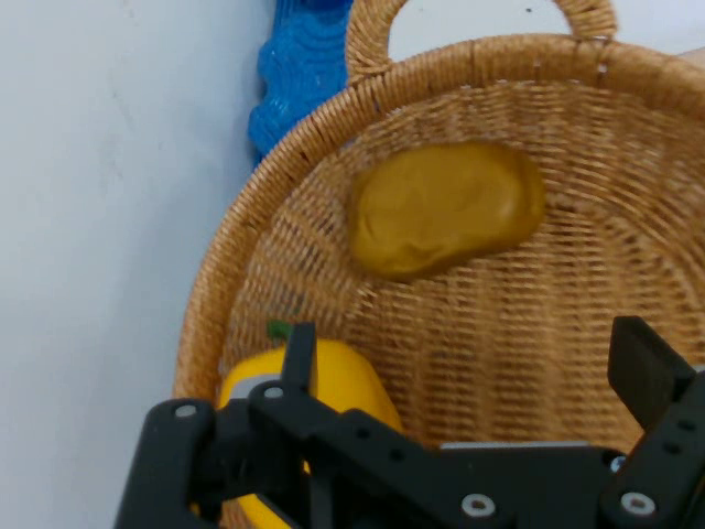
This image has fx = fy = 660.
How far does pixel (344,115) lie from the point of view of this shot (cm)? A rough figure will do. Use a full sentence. Pixel (344,115) appears at a camera distance of 29 cm.
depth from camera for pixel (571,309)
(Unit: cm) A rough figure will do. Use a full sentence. From where the picture was taken, pixel (571,309) is about 29 cm away.
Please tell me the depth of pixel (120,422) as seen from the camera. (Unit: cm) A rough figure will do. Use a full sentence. Pixel (120,422) lies at roughly 40 cm from the camera.
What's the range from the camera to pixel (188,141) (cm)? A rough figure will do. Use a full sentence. From the lens, pixel (188,141) is about 46 cm away.
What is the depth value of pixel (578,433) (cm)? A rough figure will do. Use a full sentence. The estimated depth of pixel (578,433) from the camera is 28 cm.
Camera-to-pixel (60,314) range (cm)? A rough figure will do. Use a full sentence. Pixel (60,314) appears at a camera distance of 37 cm.
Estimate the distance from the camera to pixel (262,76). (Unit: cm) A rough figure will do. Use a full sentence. The camera's distance to pixel (262,76) comes out to 50 cm.
